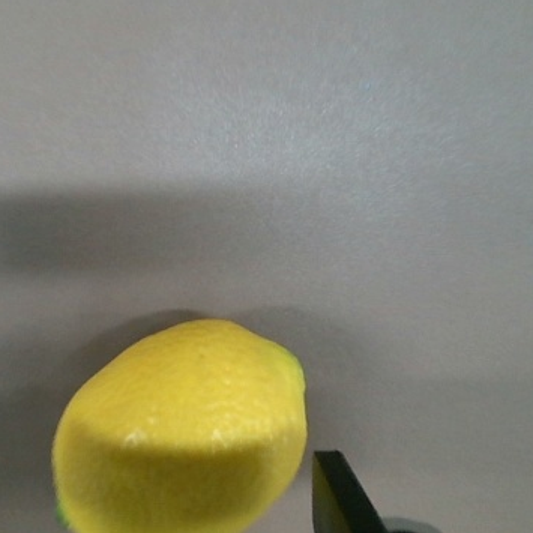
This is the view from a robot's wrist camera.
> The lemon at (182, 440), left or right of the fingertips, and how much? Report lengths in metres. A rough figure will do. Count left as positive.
-0.01
